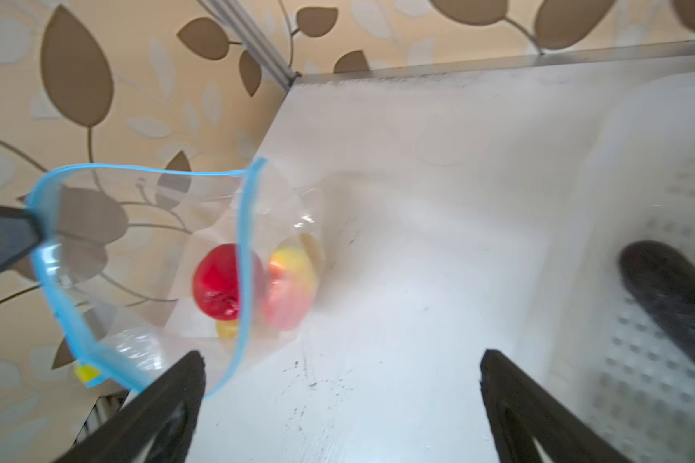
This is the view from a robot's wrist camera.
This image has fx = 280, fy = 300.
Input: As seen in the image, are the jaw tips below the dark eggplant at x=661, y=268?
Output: yes
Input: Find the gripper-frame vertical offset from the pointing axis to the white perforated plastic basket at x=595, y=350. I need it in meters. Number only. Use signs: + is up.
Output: -0.106
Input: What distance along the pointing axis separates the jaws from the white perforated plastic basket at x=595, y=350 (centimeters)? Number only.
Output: 8.6
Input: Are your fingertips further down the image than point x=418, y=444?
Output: no
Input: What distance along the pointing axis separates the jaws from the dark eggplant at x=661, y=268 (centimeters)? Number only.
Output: 9.2
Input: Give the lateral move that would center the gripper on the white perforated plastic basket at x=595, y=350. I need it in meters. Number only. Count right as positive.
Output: 0.202
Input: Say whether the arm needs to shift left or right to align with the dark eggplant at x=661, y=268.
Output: right
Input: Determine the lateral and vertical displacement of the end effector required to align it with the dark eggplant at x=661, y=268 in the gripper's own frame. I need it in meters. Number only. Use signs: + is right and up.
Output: (0.223, -0.034)
